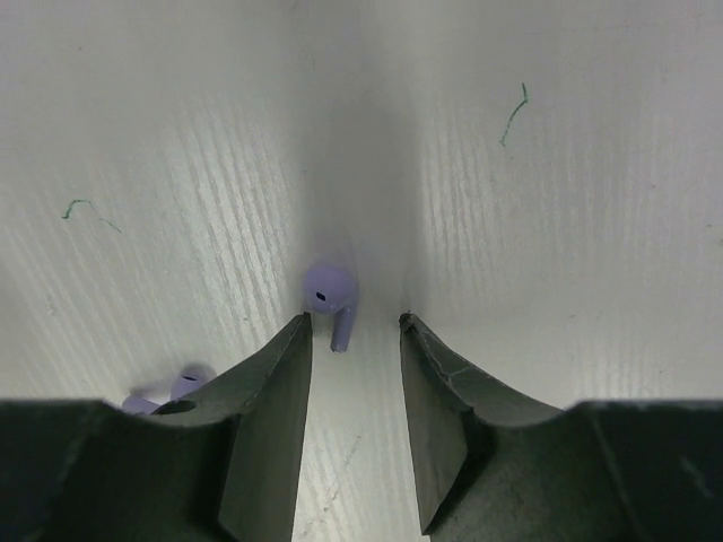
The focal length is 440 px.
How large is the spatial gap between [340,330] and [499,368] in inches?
2.35

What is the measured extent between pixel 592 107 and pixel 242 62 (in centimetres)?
9.9

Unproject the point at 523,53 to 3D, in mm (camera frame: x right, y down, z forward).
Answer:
(44, -60, 119)

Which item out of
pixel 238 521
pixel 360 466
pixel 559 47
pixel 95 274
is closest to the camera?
pixel 238 521

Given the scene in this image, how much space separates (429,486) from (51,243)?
0.437ft

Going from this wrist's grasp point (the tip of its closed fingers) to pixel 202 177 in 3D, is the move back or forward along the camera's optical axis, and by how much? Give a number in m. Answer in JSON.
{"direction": "back", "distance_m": 0.019}

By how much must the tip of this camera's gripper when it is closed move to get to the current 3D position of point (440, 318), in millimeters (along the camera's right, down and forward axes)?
(29, -1, 1)

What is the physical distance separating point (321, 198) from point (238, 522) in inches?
3.57

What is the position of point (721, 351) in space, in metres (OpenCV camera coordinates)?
(0.130, 0.029, 0.158)

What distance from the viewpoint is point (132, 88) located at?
0.121 meters

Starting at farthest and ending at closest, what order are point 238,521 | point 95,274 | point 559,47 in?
1. point 95,274
2. point 559,47
3. point 238,521

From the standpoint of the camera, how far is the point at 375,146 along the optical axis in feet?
0.420

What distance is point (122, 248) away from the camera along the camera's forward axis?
0.139 m

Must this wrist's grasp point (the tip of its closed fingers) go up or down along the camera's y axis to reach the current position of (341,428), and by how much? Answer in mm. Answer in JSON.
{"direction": "down", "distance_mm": 43}

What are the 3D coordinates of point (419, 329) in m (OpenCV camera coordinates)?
(0.017, 0.016, 0.125)

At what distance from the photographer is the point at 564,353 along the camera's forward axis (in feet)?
0.515

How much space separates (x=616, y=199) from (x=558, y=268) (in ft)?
0.088

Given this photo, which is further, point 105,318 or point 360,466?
point 360,466

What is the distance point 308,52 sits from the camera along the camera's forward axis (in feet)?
0.388

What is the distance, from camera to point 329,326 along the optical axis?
151 mm

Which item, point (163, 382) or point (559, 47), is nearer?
point (559, 47)

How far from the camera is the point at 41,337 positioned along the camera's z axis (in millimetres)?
152

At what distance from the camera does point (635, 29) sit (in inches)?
4.60

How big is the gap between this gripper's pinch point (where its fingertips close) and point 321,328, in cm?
1.2

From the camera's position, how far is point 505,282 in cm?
14.6

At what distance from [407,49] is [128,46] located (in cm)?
7.5

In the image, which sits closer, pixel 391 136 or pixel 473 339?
pixel 391 136
